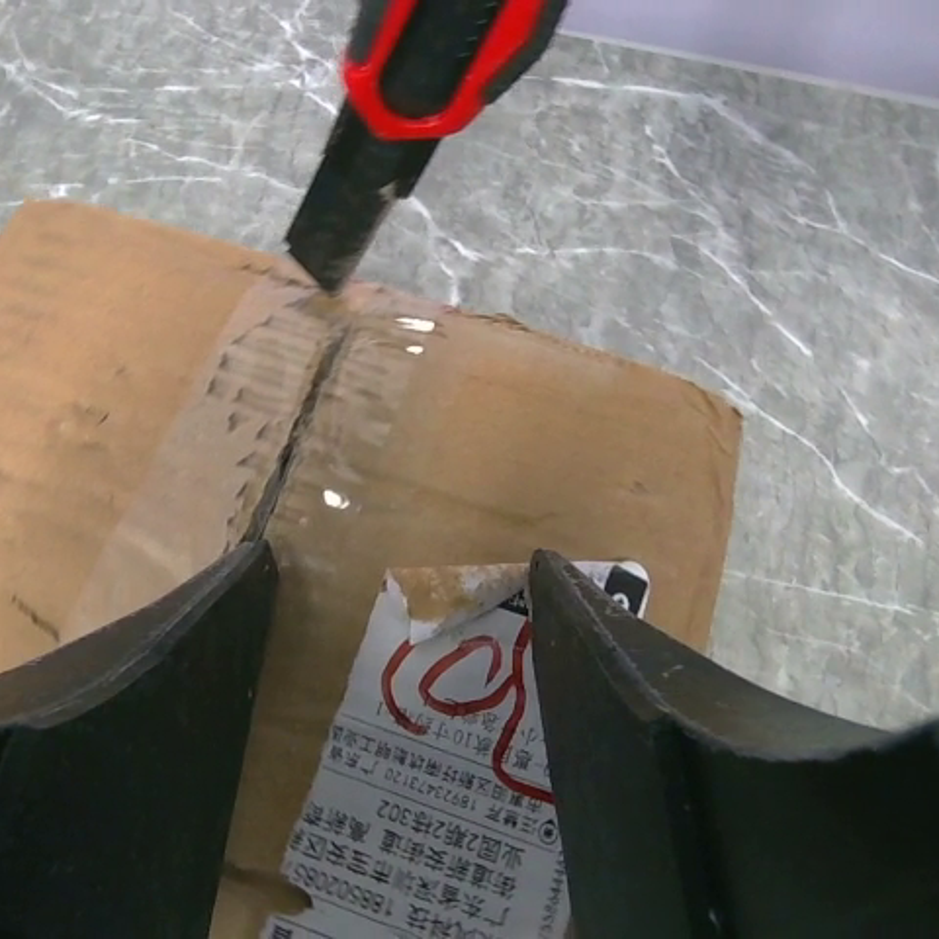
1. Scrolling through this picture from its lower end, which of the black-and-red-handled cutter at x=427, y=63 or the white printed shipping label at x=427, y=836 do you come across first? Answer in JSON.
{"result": "the white printed shipping label"}
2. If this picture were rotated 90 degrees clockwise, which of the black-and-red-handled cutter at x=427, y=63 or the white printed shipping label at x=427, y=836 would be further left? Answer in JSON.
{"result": "the white printed shipping label"}
